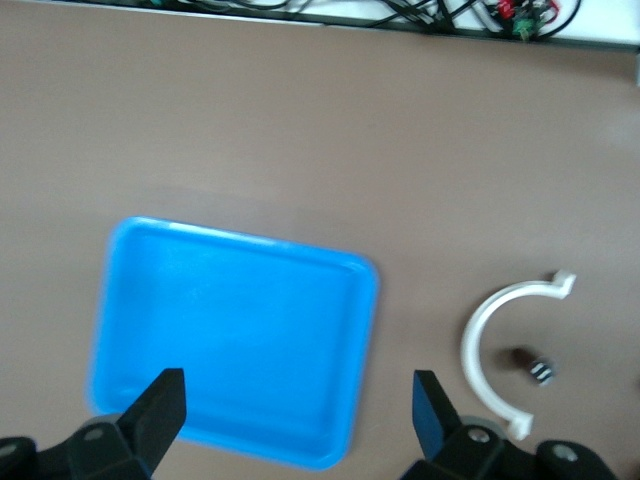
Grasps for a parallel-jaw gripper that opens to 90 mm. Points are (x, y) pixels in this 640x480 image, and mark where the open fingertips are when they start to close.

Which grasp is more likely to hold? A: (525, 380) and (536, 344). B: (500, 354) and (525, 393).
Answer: A

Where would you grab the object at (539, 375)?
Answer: [[517, 379], [543, 346]]

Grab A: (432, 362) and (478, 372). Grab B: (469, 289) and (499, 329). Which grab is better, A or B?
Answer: B

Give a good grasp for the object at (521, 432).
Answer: [[455, 329], [482, 336]]

